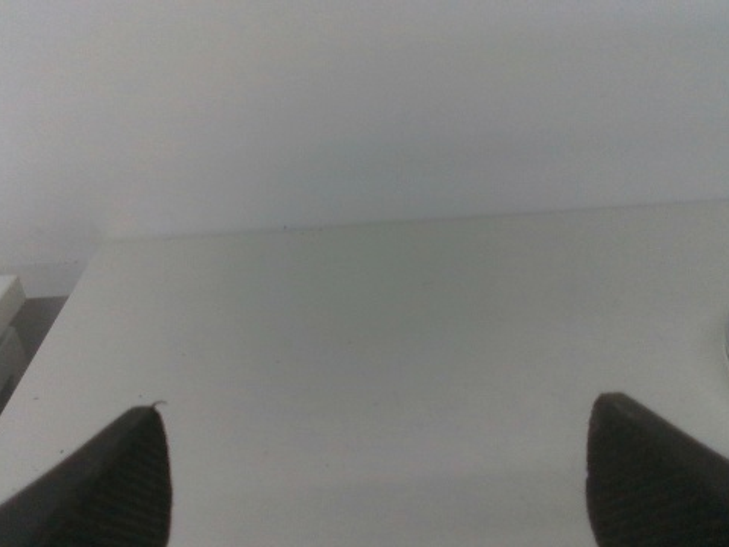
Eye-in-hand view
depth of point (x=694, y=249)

601 millimetres.

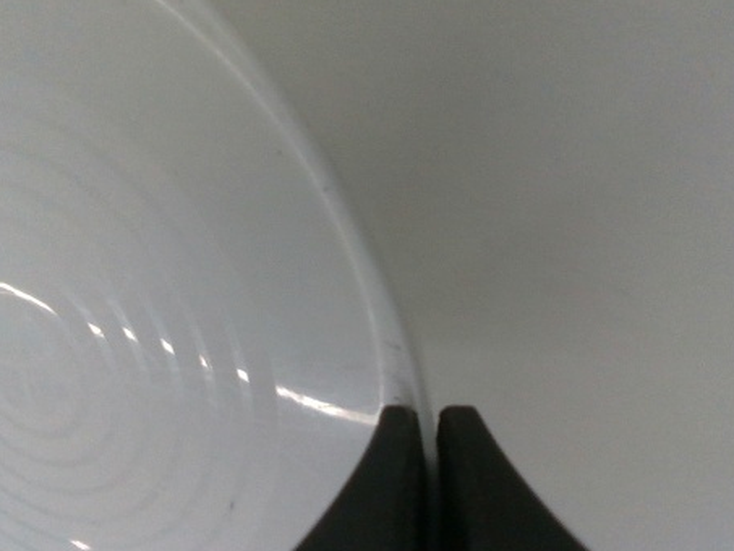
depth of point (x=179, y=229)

128 millimetres.

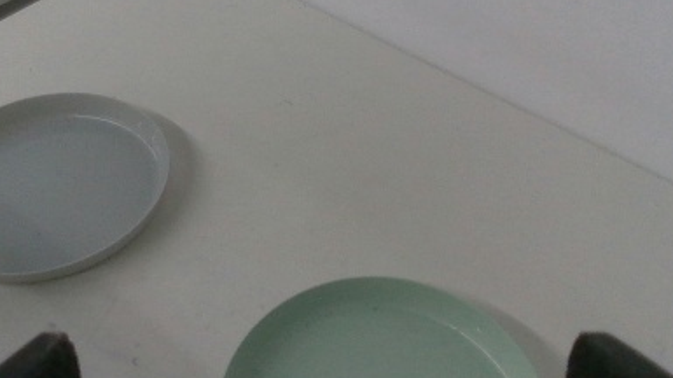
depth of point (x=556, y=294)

545 millimetres.

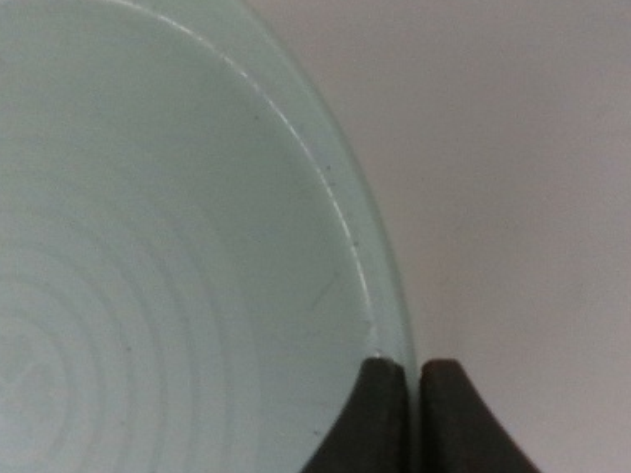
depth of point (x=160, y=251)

121 millimetres.

